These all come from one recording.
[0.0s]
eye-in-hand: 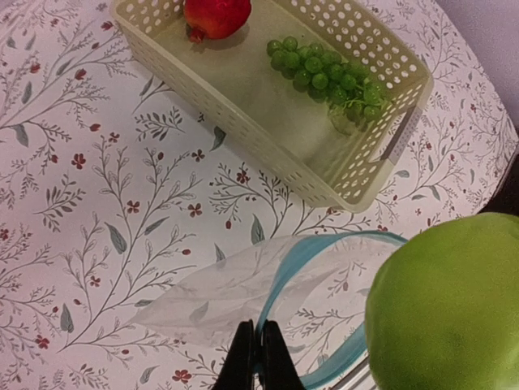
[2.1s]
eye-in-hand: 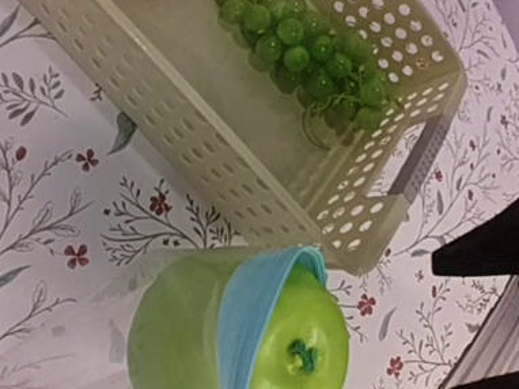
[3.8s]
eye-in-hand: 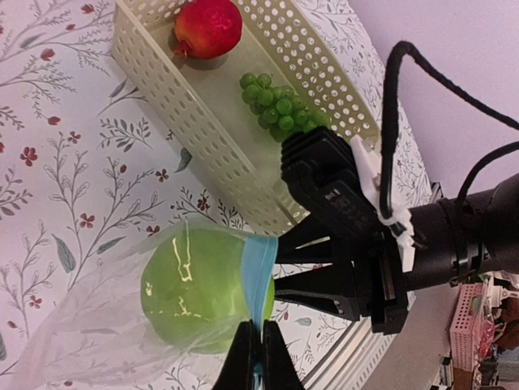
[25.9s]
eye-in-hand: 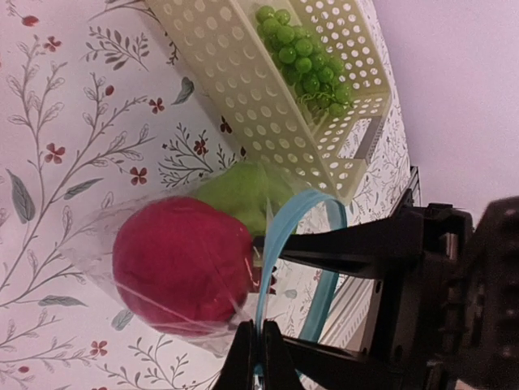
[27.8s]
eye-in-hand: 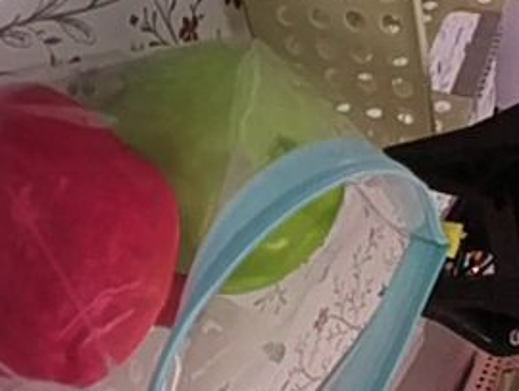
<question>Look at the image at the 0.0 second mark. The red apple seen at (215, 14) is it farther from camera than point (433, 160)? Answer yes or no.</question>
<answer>No</answer>
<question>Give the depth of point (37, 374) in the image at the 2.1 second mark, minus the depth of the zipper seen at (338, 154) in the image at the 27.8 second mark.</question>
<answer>9.0 centimeters</answer>
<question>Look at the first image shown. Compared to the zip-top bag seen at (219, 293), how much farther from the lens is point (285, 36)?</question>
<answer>~4.8 centimeters</answer>
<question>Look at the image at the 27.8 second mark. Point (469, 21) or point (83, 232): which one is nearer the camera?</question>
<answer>Point (83, 232)</answer>
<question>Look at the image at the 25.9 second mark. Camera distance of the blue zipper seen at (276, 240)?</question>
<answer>~10.3 centimeters</answer>
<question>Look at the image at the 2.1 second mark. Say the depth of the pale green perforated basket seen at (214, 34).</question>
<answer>~30.7 centimeters</answer>
